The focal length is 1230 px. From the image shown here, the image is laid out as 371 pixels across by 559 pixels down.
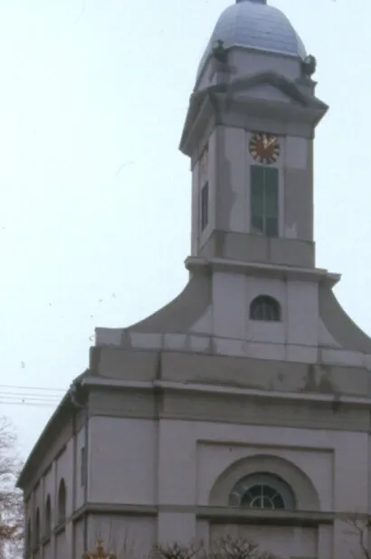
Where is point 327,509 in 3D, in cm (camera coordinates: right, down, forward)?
(459, 747, 3957)

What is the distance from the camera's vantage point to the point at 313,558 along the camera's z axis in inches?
1544

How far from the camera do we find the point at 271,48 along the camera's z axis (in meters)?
44.1

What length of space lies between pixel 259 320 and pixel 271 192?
4.78 meters

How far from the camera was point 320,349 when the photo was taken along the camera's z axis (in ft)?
135

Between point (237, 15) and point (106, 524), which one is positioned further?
point (237, 15)

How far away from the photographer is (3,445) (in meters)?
52.3

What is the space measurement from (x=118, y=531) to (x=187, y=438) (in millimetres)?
3619

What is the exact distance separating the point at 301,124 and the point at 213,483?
13.3 metres

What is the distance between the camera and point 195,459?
3871 centimetres

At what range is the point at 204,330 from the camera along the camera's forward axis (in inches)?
1587

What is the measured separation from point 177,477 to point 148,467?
96 cm

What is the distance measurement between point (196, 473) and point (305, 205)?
1039 centimetres

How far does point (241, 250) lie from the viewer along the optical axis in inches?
1637

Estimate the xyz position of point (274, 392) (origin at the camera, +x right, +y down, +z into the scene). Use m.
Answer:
(2.87, 3.63, 39.41)

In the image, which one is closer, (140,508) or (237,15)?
(140,508)

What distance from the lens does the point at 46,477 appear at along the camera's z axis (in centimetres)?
5170

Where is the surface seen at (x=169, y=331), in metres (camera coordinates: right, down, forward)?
(-0.52, 1.70, 40.03)

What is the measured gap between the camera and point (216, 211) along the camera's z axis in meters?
41.9

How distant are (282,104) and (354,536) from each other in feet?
49.1
